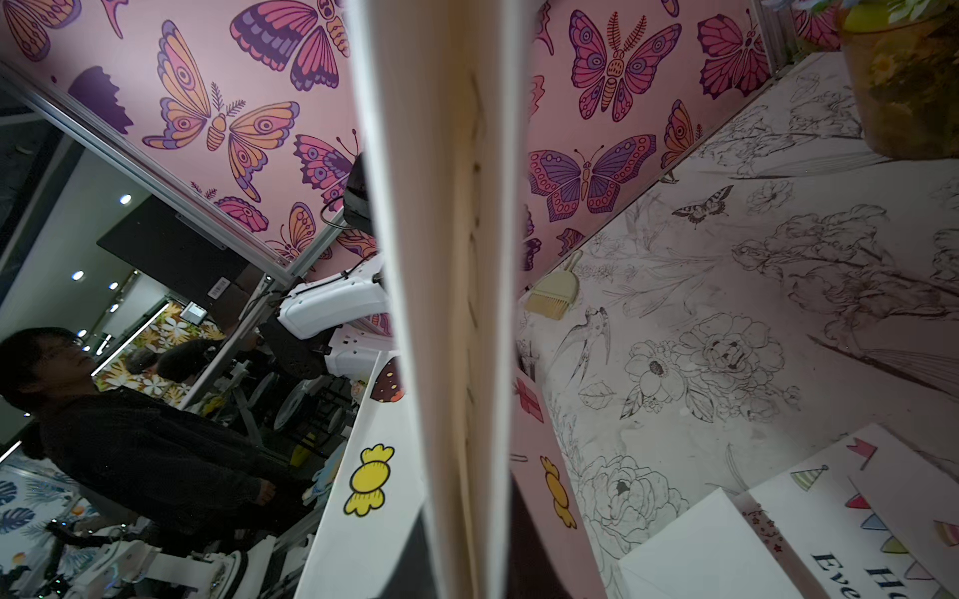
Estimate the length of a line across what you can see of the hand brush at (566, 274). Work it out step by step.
Physical span ~ 14.7 cm
Endpoints: (540, 313), (582, 253)
Apparent span = sqrt((582 - 540)**2 + (313 - 253)**2) = 73 px
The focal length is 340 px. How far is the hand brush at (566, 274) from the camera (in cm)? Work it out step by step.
Distance from the camera = focal length * physical span / apparent span = 340 * 14.7 / 73 = 68.5 cm
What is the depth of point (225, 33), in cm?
55.4
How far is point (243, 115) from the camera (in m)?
0.611
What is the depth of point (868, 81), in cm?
37.4
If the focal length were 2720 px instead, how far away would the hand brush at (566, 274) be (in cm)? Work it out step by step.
Distance from the camera = focal length * physical span / apparent span = 2720 * 14.7 / 73 = 547.7 cm
